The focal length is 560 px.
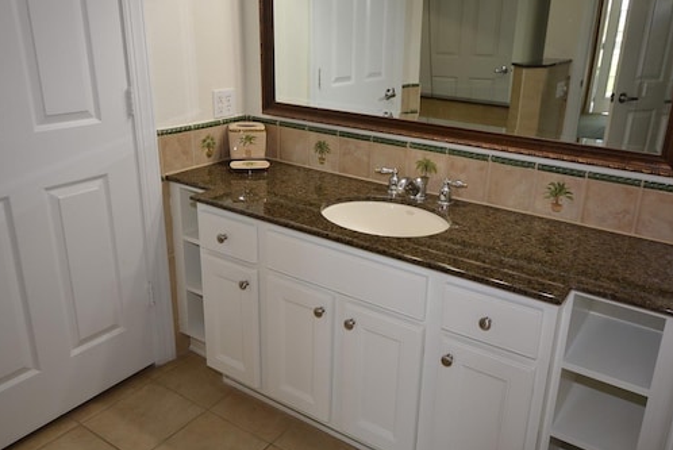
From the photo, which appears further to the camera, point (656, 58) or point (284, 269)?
point (284, 269)

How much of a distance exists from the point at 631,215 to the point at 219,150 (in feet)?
5.16

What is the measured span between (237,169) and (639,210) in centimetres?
144

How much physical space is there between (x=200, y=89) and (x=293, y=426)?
132 centimetres

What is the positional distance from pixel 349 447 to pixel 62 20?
1.65 metres

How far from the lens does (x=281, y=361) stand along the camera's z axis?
1.94 m

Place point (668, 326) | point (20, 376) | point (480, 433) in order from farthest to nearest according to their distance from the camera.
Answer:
1. point (20, 376)
2. point (480, 433)
3. point (668, 326)

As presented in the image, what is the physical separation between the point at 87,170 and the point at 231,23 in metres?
0.83

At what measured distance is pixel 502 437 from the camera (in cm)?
151

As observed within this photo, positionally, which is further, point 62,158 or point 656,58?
point 62,158

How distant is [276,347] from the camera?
6.34 ft

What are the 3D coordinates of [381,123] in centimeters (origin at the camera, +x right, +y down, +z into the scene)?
(17, -38, 205)

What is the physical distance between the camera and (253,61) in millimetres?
2310

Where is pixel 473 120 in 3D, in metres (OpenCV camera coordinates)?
(0.46, -0.35, 1.84)

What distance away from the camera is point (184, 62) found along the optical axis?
82.4 inches

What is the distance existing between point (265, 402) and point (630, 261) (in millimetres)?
1386

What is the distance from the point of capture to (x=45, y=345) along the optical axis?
1.91 meters

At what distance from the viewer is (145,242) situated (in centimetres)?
214

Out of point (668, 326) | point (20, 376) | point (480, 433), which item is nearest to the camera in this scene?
point (668, 326)

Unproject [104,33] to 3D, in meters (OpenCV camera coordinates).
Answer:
(-0.75, -0.62, 1.80)

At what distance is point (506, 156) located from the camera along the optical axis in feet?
5.85

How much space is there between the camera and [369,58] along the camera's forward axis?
213 centimetres

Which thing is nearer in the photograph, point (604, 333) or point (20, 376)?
point (604, 333)
